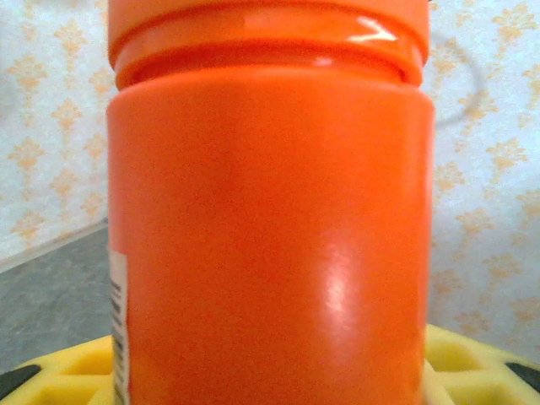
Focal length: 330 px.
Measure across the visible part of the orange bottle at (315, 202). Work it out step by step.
Actual size: about 5.3 cm
Opposite edges: (110, 202), (429, 202)
Apparent size = 429 - 110 = 319 px
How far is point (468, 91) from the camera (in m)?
0.53
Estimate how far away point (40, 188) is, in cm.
56.4
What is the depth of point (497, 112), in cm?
52.3
